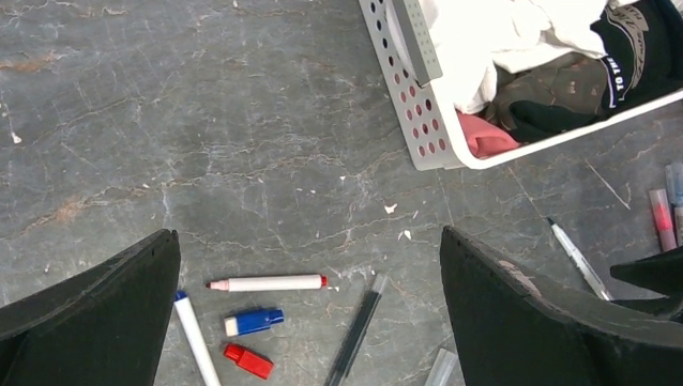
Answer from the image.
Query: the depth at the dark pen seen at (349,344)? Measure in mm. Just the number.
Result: 346
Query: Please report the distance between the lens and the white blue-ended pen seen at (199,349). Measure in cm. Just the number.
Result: 30.5
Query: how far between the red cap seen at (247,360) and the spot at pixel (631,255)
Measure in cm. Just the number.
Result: 37.2
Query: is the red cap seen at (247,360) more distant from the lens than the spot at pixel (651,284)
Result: No.
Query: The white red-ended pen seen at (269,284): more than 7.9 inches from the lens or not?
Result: Yes.
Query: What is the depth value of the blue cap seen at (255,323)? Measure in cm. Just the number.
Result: 31.6
